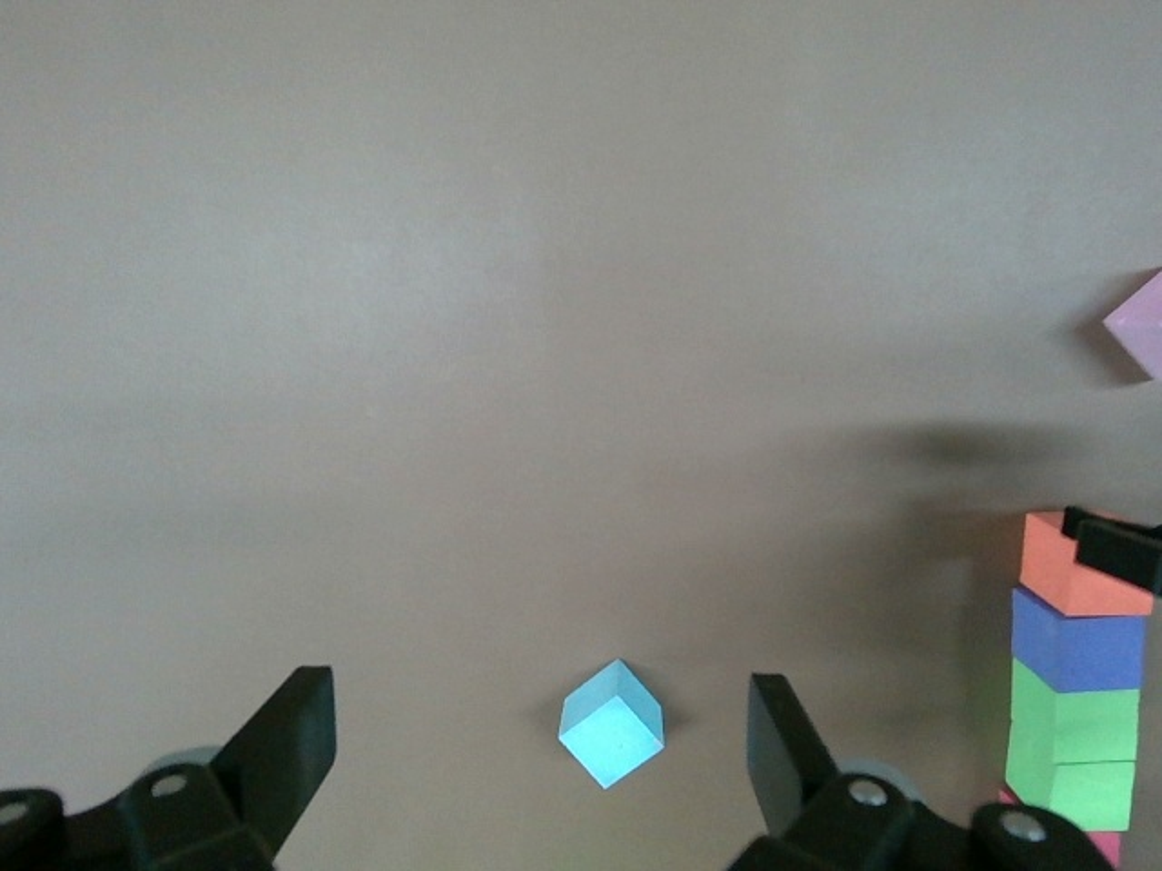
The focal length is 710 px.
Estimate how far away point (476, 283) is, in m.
0.546
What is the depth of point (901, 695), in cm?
59.6
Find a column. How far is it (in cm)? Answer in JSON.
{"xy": [1073, 694], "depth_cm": 52.6}
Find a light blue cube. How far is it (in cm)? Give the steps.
Pixel: (612, 721)
Endpoints: (572, 754), (653, 693)
Size in the image = sqrt((653 - 572)^2 + (754 - 693)^2) = 101 px
Actual size ≈ 8.4 cm
Distance = focal length * actual size / size in the image = 710 * 8.4 / 101 = 59.0 cm
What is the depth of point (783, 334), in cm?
54.2
